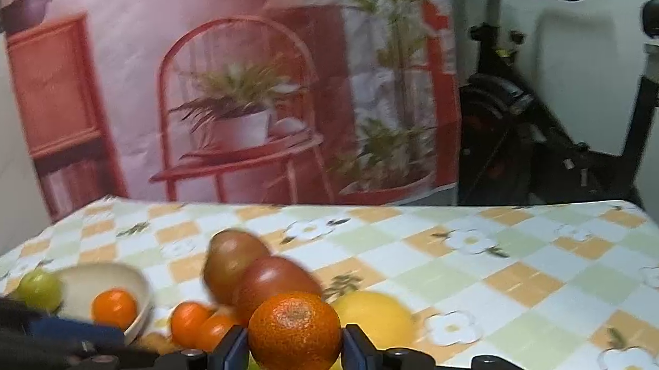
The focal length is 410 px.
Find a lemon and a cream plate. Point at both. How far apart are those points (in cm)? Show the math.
Lemon: pixel (386, 323), depth ≈ 22.1 cm
Cream plate: pixel (84, 281), depth ≈ 38.6 cm
Gap across the image ≈ 27.2 cm
Depth gap = 38.6 - 22.1 = 16.5 cm
Total distance = √(gap across the image² + depth gap²) = √(27.2² + 16.5²) = 31.8 cm
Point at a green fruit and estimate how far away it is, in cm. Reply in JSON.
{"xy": [39, 288], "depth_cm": 33.5}
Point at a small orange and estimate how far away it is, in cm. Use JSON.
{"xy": [293, 330], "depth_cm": 13.2}
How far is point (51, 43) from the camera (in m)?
0.724
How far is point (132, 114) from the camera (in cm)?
86.6
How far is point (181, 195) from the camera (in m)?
0.988
